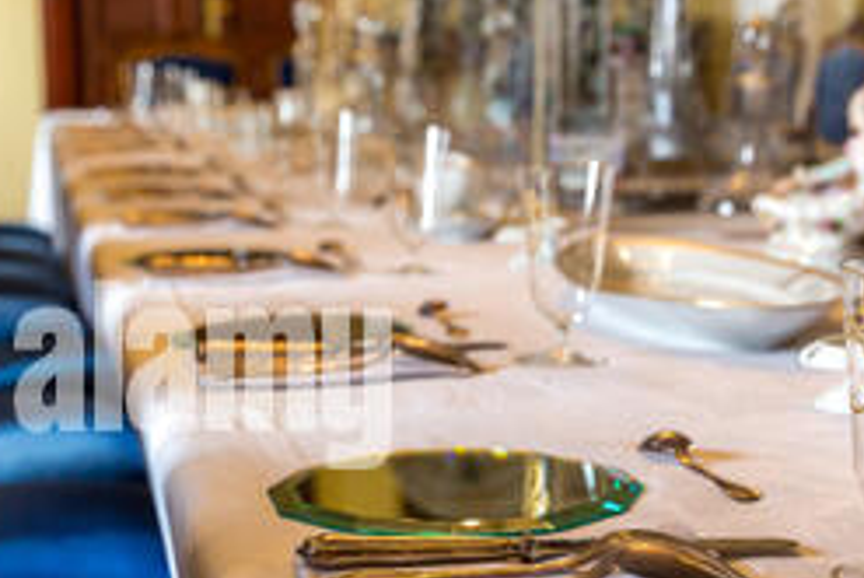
Prompt: What's the range from the camera to the spoon located at x=585, y=576? No need to be exact.
Response: Close to 4 feet.

